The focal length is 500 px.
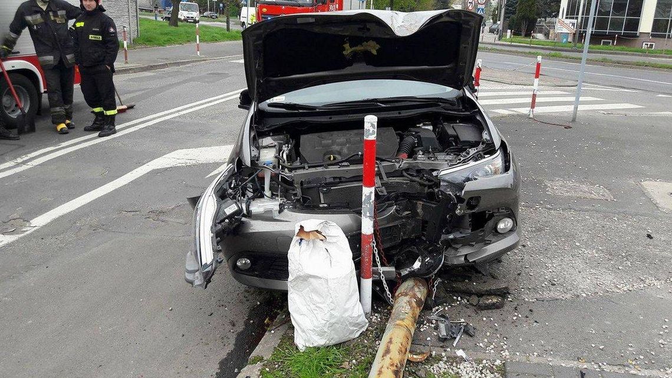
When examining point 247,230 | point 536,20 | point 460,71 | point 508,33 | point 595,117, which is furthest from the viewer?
point 536,20

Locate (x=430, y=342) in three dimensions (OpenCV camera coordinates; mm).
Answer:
(593, 964, 3156)

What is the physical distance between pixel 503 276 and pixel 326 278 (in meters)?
1.77

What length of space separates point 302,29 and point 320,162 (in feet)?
3.88

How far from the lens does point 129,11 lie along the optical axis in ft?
67.6

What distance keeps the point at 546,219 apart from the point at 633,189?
1829mm

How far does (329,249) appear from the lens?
2951 millimetres

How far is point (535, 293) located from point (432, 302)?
848 millimetres

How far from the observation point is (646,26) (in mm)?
37125

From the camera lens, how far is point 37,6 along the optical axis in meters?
7.88

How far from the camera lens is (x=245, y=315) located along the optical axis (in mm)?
3635

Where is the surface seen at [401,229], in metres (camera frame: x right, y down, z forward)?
(0.43, 0.27, 3.33)

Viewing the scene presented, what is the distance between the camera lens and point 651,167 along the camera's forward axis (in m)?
7.07

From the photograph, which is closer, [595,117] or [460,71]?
[460,71]

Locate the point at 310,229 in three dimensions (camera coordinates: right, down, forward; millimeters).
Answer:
(-145, 232, 2912)

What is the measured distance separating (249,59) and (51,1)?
5.58 metres

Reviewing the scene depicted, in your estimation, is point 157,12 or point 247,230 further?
point 157,12

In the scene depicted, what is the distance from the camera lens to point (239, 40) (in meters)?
30.3

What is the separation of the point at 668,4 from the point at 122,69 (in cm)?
3801

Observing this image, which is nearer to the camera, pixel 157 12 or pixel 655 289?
pixel 655 289

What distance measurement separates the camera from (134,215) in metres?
5.31

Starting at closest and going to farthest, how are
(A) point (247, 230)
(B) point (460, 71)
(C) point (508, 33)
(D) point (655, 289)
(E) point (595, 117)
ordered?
(A) point (247, 230), (D) point (655, 289), (B) point (460, 71), (E) point (595, 117), (C) point (508, 33)

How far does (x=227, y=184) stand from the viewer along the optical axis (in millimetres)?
3449
